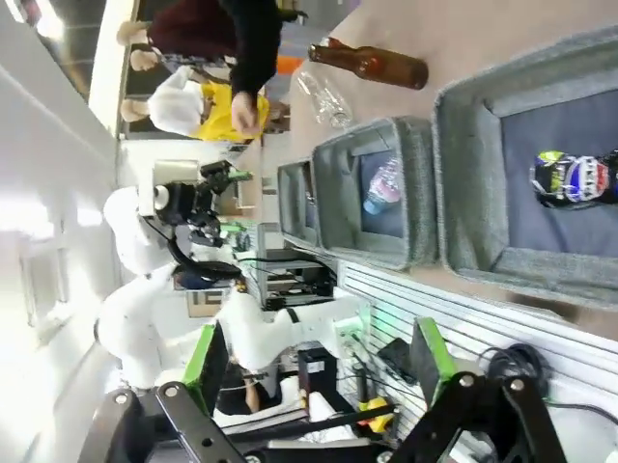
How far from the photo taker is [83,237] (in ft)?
11.516

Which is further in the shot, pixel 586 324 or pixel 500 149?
pixel 500 149

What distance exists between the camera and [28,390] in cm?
173.5

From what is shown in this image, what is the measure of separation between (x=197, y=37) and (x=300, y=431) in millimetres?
1905

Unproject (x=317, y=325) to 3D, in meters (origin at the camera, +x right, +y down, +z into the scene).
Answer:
(0.022, 0.257, 1.010)

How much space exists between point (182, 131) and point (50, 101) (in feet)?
5.017

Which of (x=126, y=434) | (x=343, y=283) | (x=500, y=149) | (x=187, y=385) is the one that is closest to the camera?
(x=126, y=434)

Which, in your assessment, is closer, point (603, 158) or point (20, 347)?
point (603, 158)

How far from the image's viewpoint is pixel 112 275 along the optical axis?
4676mm

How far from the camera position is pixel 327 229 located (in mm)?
719

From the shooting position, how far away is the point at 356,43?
2.283ft

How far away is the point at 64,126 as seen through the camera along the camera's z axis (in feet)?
9.281

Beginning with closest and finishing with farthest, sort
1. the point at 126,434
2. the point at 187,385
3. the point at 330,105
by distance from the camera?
1. the point at 126,434
2. the point at 187,385
3. the point at 330,105

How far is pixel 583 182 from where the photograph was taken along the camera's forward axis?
0.777 ft

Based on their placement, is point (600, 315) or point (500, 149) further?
point (500, 149)

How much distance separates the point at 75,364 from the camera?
2759 millimetres

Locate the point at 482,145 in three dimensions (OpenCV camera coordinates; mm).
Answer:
(220, -119, 396)

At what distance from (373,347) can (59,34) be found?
566.8 centimetres

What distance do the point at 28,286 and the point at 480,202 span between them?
9.610ft

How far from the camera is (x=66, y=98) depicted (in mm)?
2801

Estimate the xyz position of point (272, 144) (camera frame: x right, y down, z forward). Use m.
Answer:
(-0.332, -0.850, 3.040)

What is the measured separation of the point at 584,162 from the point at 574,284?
0.119m

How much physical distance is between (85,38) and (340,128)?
6038 mm
